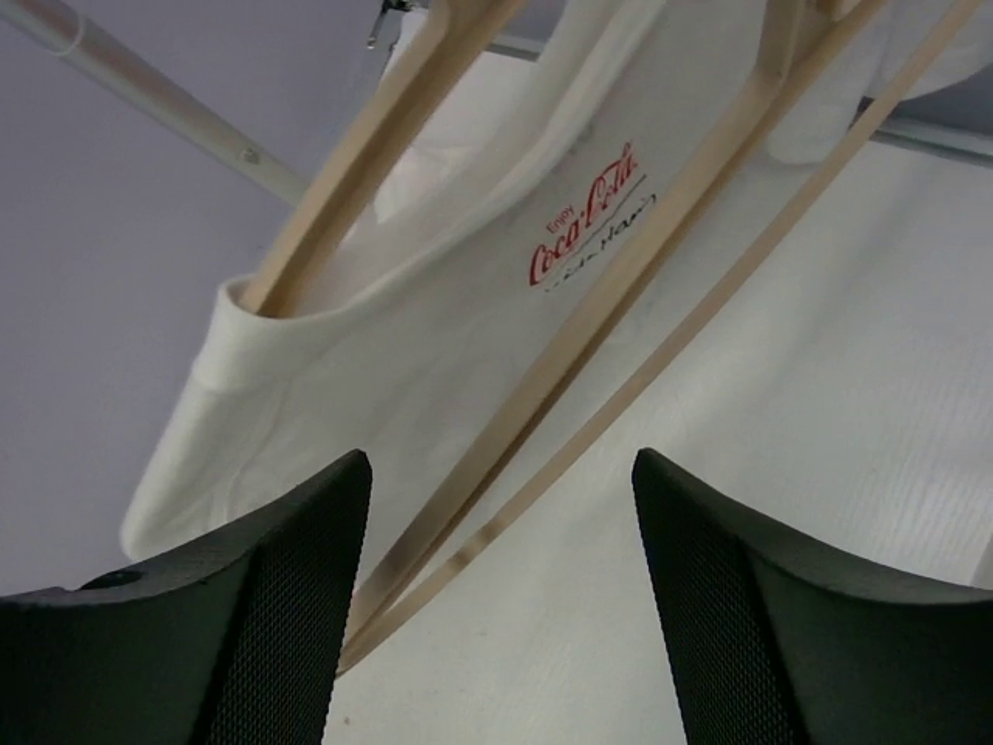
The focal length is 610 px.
**Depth of the red logo at (584, 218) from the viewer? (Unit: metres) Round it.**
It's about 0.25 meters away.

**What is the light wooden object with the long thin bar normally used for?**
Hanging up clothes

**right shift needed to reach the red logo at (584, 218)? Answer yes or no.**
yes

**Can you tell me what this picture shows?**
A white garment with a small Coca-Cola logo hangs with light wooden hangers near a metal rail, with two dark gripper fingers in the foreground.

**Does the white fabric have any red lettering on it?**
Yes, there is red lettering printed on the white fabric.

